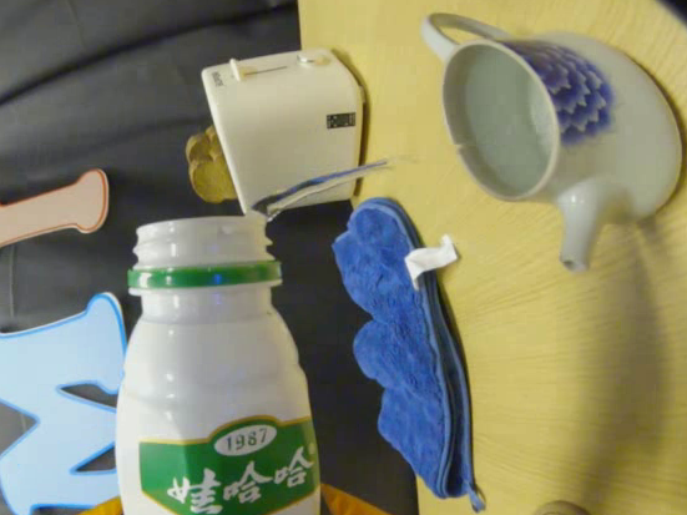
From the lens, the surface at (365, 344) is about 20 inches away.
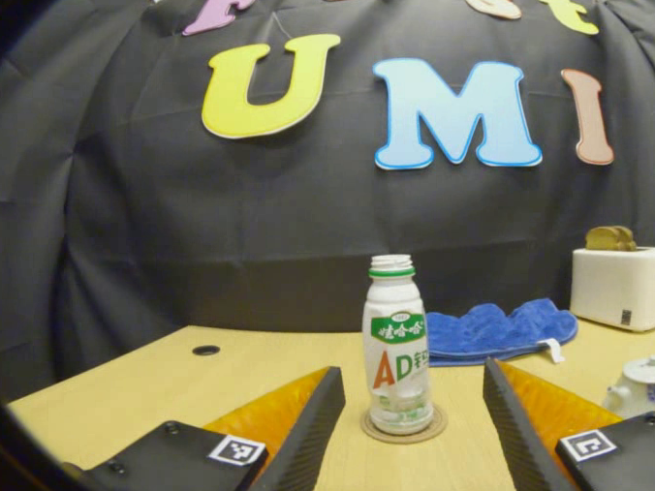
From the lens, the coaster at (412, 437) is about 10 inches away.
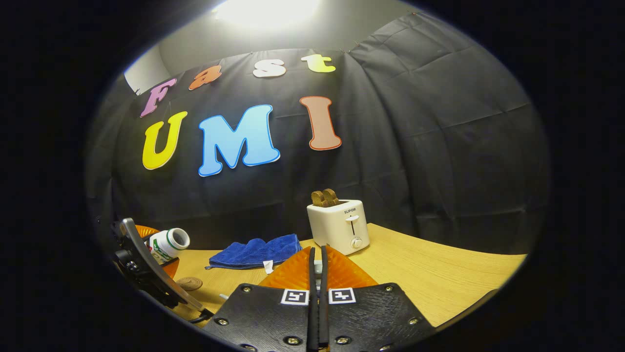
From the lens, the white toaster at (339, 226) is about 13 inches away.
